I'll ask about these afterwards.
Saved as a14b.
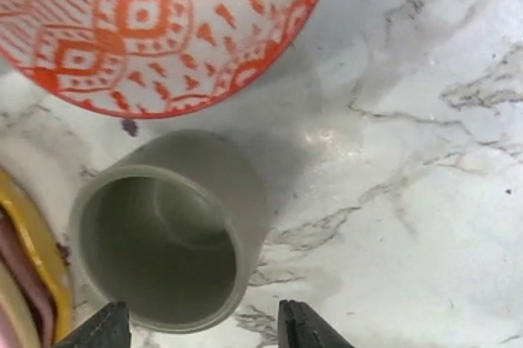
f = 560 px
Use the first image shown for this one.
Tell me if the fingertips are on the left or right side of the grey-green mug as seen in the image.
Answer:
Right
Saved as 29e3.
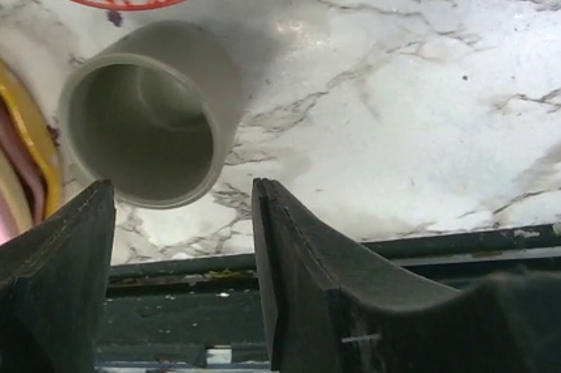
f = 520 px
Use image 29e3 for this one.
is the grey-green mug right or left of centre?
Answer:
Left
